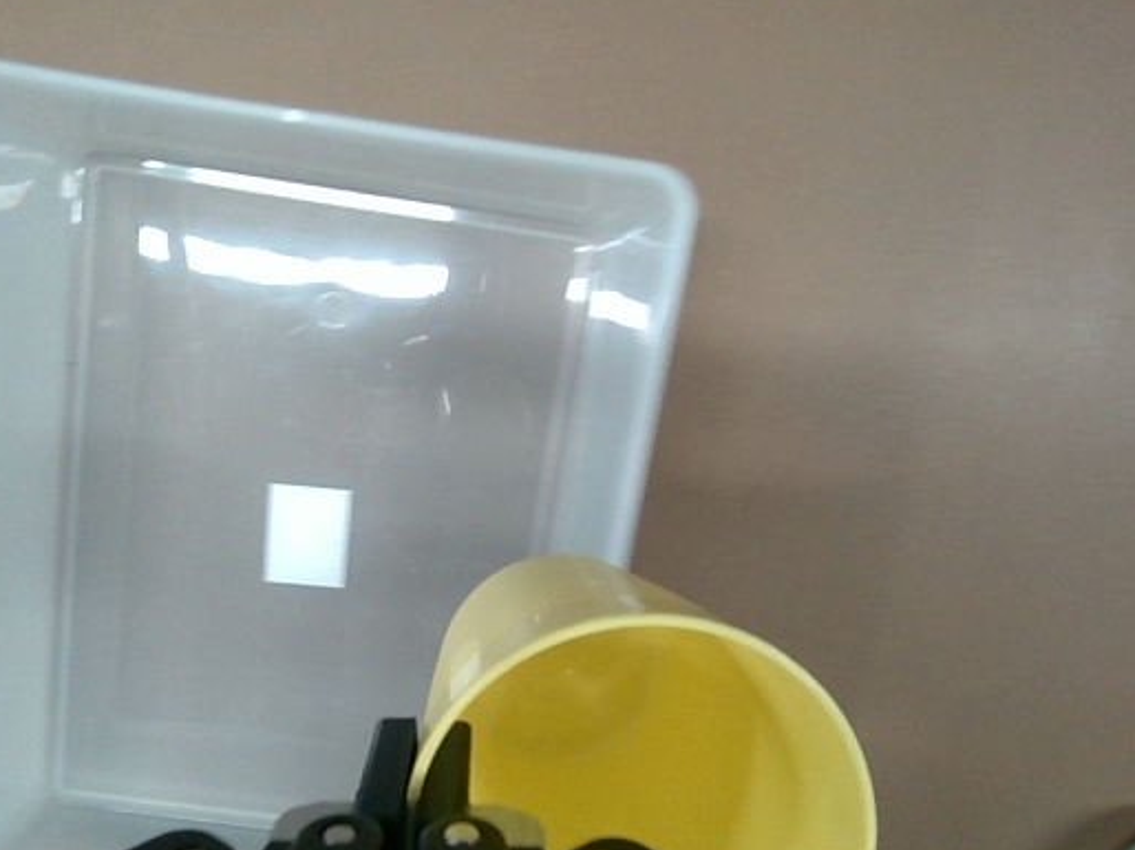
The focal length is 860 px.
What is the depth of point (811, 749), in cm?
15.0
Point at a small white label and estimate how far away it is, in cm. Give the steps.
Position in the image: (308, 517)
Edge pixels: (304, 584), (310, 487)
Apparent span = √((310 - 304)² + (584 - 487)²) = 97 px
True span ≈ 4.5 cm
Depth = focal length · true span / apparent span = 860 · 4.5 / 97 = 39.9 cm
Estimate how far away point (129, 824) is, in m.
0.401
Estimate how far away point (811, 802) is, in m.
0.152
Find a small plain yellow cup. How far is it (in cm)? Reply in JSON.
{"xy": [628, 716], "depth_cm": 21.4}
